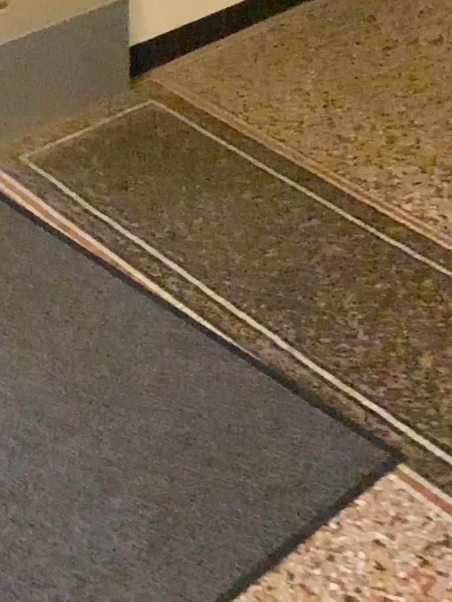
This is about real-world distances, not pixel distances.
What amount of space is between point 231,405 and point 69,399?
33 cm

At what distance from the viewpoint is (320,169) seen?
9.45 ft

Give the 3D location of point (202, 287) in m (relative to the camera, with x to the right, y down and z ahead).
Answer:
(-0.06, -0.03, 2.45)

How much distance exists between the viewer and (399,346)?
2328mm

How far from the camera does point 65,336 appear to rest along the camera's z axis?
2.29 meters

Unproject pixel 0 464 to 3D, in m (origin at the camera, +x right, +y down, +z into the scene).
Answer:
(-0.44, 0.31, 1.98)

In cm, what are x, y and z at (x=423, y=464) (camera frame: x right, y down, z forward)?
(38, 32, 204)

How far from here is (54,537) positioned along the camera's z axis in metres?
1.85

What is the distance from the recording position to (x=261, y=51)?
3.41 metres

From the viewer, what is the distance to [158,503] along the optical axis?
1.92m

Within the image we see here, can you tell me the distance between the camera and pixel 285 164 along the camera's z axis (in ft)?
9.49

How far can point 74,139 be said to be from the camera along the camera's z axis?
2.93 metres

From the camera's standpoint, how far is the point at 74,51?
295 cm
